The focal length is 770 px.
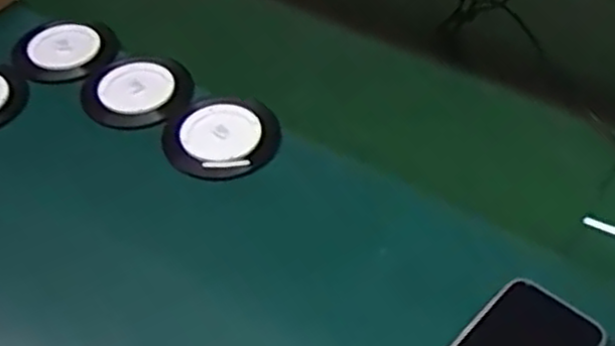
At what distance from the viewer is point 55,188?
674 mm

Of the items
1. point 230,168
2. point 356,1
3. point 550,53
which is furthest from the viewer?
point 356,1

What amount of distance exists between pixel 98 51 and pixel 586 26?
18.70 inches

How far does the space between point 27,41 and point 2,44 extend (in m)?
0.027

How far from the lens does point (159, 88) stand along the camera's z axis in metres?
0.712

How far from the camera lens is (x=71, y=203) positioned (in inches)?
26.35

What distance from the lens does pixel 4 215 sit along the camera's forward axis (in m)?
0.660

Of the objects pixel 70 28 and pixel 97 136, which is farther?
pixel 70 28

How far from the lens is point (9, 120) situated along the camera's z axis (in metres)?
0.699

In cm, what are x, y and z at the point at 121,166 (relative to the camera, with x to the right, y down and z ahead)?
(-16.4, -0.5, 67.2)

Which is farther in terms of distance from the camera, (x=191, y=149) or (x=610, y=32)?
(x=610, y=32)

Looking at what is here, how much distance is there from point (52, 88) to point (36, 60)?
0.037m

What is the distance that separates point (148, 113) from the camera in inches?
27.29

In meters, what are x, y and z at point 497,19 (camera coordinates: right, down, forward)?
(0.190, -0.153, 0.773)

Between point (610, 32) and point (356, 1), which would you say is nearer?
point (610, 32)

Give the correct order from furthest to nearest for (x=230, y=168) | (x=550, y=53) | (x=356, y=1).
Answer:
(x=356, y=1) → (x=550, y=53) → (x=230, y=168)

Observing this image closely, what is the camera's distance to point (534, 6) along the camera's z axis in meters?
0.728

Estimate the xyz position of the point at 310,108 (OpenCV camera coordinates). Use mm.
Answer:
(2, -55, 659)

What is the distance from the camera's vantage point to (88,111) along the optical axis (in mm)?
703

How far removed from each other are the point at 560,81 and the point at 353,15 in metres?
0.515

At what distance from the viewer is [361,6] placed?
1.206 m

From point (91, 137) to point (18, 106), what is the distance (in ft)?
0.283

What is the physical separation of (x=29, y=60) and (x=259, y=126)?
0.245m
